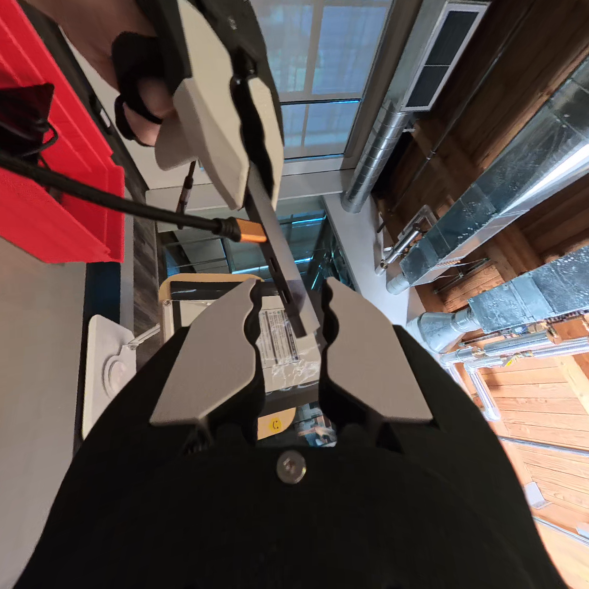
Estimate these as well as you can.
The nearer to the camera, of the plug seen at <250, 231> and point <240, 30>, is the plug seen at <250, 231>.
Looking through the camera, the red bin seen at <63, 159> is about 42.1 cm away.
Relative to the camera, point <7, 244> sits at a depth of 32.1 cm.
As far as I can tell, point <289, 162> is 344.2 cm from the camera.
The depth at point <308, 155> is 352.2 cm.
From the plug seen at <250, 231> to the red bin seen at <63, 159> it is 51.7 cm.
Point <113, 461> lies at roughly 5.5 cm from the camera.
